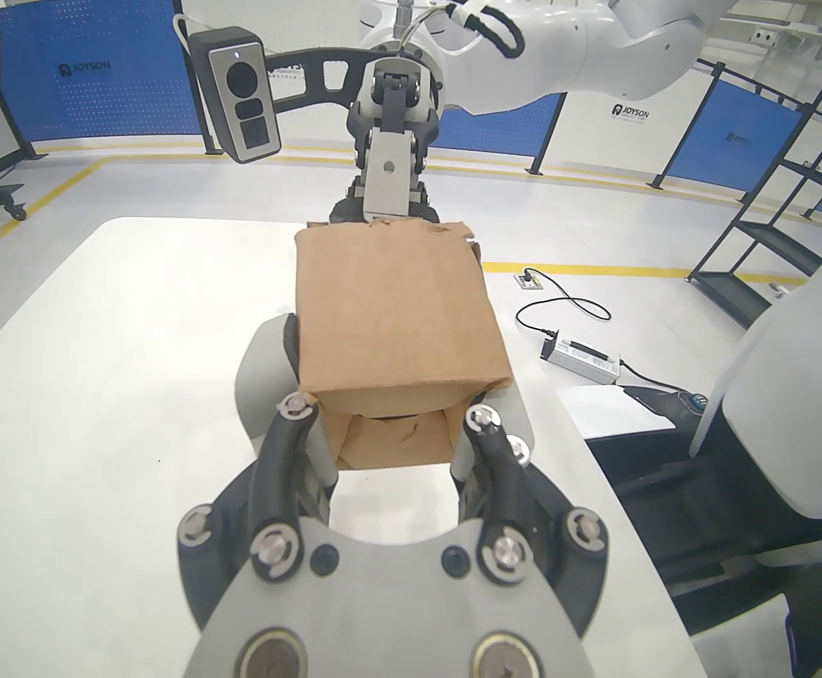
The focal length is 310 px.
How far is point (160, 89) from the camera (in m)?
2.101
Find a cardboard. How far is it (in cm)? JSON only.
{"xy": [401, 335], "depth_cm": 10.0}
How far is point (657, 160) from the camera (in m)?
2.920
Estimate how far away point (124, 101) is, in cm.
210.5
